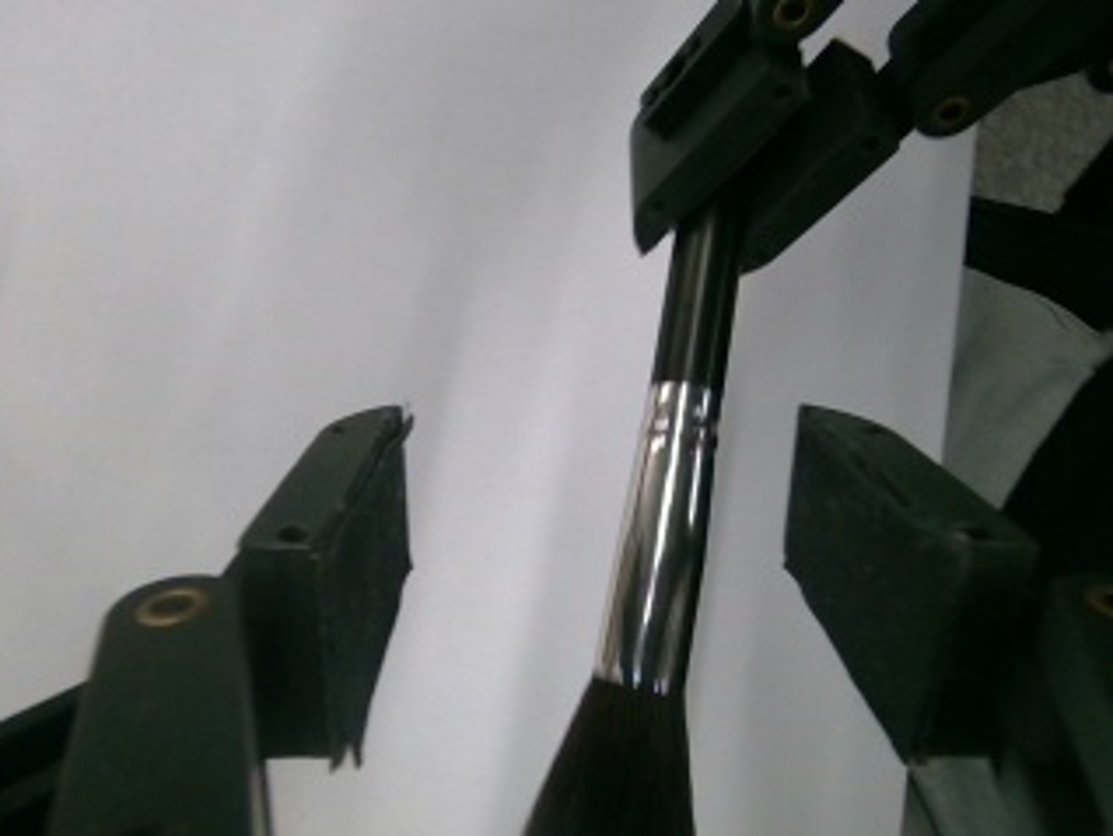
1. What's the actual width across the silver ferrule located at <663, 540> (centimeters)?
about 1.2 cm
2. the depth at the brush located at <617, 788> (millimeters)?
about 82 mm
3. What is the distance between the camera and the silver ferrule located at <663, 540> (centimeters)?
about 11.3 cm
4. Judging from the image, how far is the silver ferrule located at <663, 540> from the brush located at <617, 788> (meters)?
about 0.040 m
